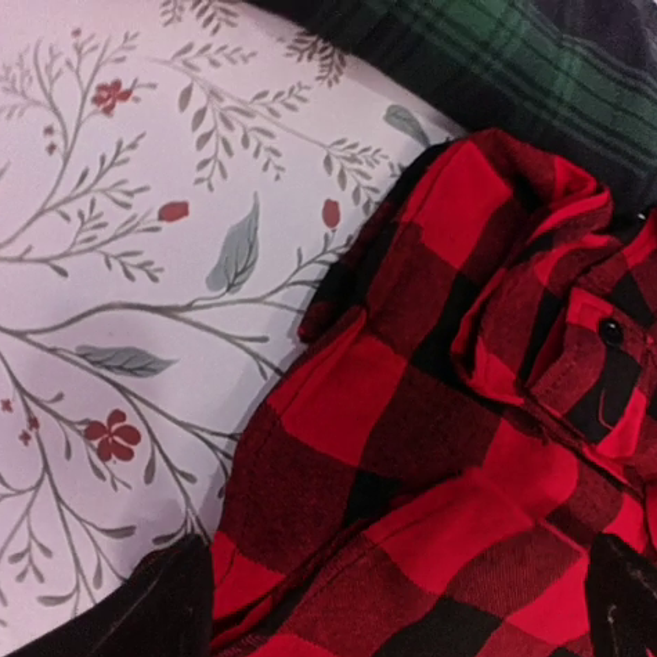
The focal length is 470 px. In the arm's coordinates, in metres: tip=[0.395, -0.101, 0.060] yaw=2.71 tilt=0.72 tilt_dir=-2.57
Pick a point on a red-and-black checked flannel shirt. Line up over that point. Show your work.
Red-and-black checked flannel shirt: pixel (520, 383)
Spot straight below the gripper: (348, 526)
Gap right in the image ≈ 0.065 m
Gap up in the image ≈ 0.041 m
Image right, in the arm's axes = (cos(yaw), sin(yaw)) = (cos(2.71), sin(2.71)) = (-0.908, 0.418)
Image up, in the arm's axes = (-sin(yaw), cos(yaw)) = (-0.418, -0.908)
Move = gap right × image right + gap up × image up = 0.065 × (-0.908, 0.418) + 0.041 × (-0.418, -0.908) = (-0.076, -0.010) m
Target = tip + move = (0.395, -0.101) + (-0.076, -0.010) = (0.319, -0.111) m
Length of the move = √((-0.076)² + (-0.010)²) = 0.077 m
Lined up before the move (within 0.02 m)? 0.077 ≥ 0.02, so no
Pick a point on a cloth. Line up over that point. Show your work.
Cloth: pixel (591, 82)
Spot straight below the gripper: (348, 526)
Gap right in the image ≈ 0.076 m
Gap up in the image ≈ 0.145 m
Image right, in the arm's axes = (cos(yaw), sin(yaw)) = (cos(2.71), sin(2.71)) = (-0.908, 0.418)
Image up, in the arm's axes = (-sin(yaw), cos(yaw)) = (-0.418, -0.908)
Move = gap right × image right + gap up × image up = 0.076 × (-0.908, 0.418) + 0.145 × (-0.418, -0.908) = (-0.130, -0.100) m
Target = tip + move = (0.395, -0.101) + (-0.130, -0.100) = (0.265, -0.201) m
Length of the move = √((-0.130)² + (-0.100)²) = 0.164 m
Lined up before the move (within 0.02 m)? 0.164 ≥ 0.02, so no
